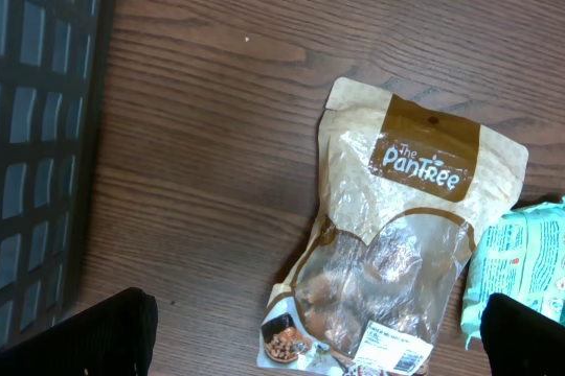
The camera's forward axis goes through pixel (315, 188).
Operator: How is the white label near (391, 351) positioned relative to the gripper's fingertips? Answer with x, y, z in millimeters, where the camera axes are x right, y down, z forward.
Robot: 57, 86, 153
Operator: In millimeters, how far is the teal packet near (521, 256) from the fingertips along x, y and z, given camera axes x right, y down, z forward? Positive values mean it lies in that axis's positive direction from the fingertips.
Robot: 156, 17, 158
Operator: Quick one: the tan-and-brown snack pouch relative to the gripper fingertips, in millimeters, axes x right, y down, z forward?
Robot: 74, -44, 137
